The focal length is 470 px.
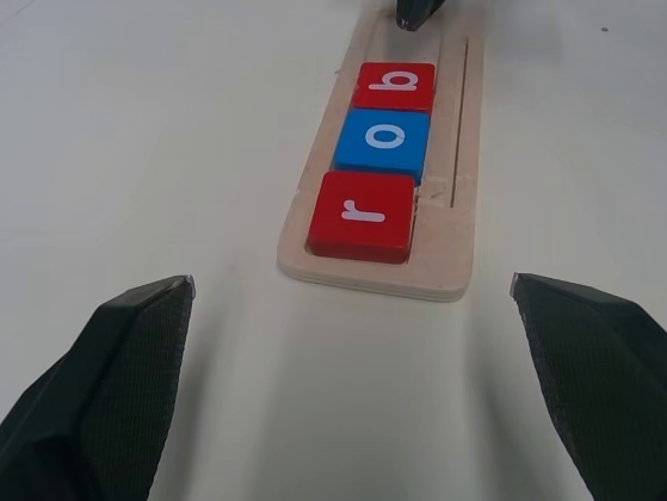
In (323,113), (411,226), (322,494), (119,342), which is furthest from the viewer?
(323,113)

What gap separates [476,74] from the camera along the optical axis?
0.193 meters

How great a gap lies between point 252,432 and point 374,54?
6.41 inches

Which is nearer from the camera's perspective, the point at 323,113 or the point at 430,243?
the point at 430,243

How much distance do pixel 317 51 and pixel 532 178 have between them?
115 mm

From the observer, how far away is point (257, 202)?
167 mm

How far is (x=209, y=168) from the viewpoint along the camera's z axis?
0.582 ft

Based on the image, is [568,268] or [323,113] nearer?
[568,268]

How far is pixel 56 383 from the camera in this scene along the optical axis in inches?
2.42

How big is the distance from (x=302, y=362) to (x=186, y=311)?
4.2cm

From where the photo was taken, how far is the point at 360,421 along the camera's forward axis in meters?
0.121

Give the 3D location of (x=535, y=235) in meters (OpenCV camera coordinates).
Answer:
(0.065, -0.005, 0.154)

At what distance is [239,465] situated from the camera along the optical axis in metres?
0.115

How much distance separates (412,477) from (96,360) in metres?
0.080

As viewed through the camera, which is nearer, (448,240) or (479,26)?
(448,240)

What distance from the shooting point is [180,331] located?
9.4cm

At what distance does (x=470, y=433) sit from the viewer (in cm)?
11.6

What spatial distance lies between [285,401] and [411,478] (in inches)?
1.43

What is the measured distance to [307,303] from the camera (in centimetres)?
14.1

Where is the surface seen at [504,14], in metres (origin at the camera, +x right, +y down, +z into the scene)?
(0.081, -0.113, 0.225)

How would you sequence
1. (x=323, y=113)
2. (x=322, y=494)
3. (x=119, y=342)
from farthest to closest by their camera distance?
(x=323, y=113) → (x=322, y=494) → (x=119, y=342)

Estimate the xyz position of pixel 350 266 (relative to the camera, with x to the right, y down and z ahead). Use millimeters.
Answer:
(5, 5, 138)
